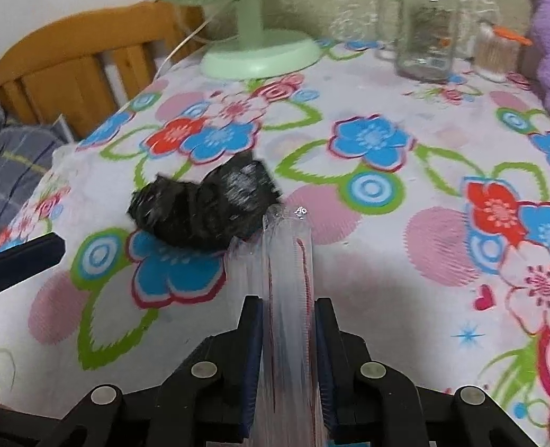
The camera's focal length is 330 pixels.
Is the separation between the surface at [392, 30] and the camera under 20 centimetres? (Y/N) N
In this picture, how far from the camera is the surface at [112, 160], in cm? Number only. 29.7
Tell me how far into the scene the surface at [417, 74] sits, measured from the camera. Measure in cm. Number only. 34.1
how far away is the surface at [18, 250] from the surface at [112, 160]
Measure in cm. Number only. 19.2
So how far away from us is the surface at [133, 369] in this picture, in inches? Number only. 6.2
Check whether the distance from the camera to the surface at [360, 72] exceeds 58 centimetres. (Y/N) N
